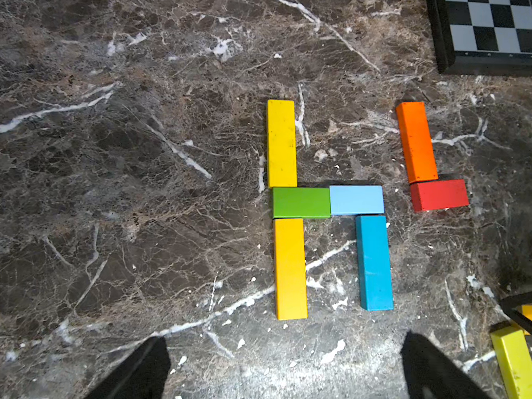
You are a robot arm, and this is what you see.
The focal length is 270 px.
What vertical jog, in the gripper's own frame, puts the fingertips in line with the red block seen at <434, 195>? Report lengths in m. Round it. down 0.05 meters
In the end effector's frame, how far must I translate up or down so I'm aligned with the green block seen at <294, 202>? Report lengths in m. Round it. down 0.05 meters
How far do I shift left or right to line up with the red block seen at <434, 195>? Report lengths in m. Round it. right 0.17 meters
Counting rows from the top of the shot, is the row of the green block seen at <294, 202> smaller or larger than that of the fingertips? smaller
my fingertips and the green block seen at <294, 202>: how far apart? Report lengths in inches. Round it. 7 inches
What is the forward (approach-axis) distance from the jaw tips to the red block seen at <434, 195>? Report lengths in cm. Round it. 21 centimeters
